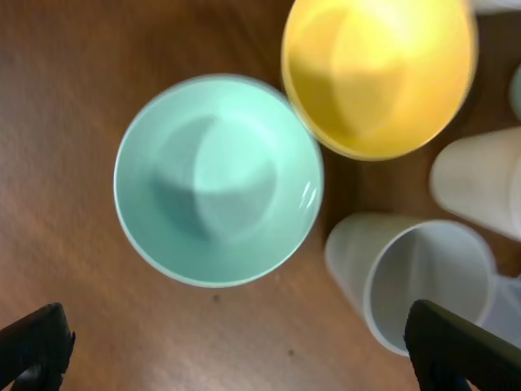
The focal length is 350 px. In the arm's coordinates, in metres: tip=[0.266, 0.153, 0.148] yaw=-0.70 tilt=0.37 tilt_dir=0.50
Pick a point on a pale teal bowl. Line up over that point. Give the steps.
Pale teal bowl: at (217, 177)
Going straight down, the gripper lands at: (210, 218)
Offset right in the picture ≈ 0.005 m
Offset up in the picture ≈ 0.029 m
Picture right, in the arm's axes = (cos(yaw), sin(yaw)) = (cos(-0.70), sin(-0.70)) = (0.765, -0.644)
Picture up, in the arm's axes = (-sin(yaw), cos(yaw)) = (0.644, 0.765)
Move = offset right × picture right + offset up × picture up = 0.005 × (0.765, -0.644) + 0.029 × (0.644, 0.765) = (0.023, 0.019) m
New position = tip + move = (0.266, 0.153) + (0.023, 0.019) = (0.289, 0.172) m
Distance to move = √(0.023² + 0.019²) = 0.030 m
Lined up already (within 0.02 m)? 0.030 ≥ 0.02, so no
